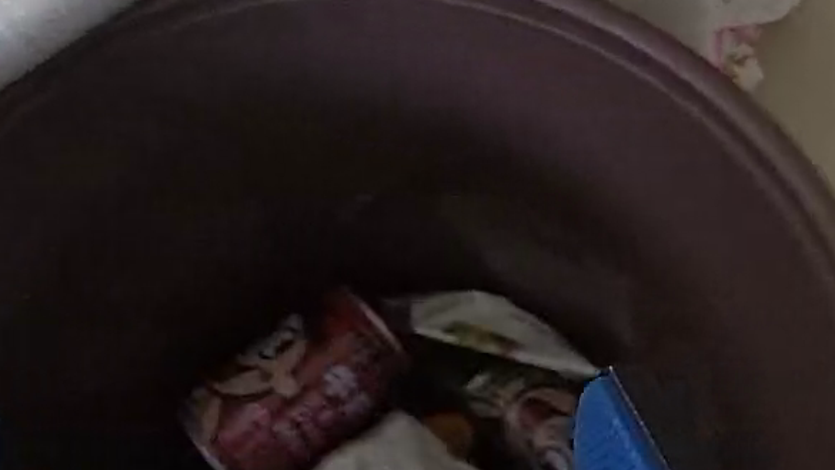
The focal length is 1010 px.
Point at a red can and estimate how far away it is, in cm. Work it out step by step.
Location: (299, 389)
Opposite edges: (208, 460), (387, 326)
Apparent size = √((387 − 208)² + (460 − 326)²) = 224 px
Real size ≈ 9.1 cm
Depth = focal length × real size ÷ apparent size = 1010 × 9.1 ÷ 224 = 41.0 cm
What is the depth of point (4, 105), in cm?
23.9
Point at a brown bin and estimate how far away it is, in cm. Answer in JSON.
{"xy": [274, 132], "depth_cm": 29.9}
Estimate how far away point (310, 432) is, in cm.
39.3
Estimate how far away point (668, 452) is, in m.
0.090
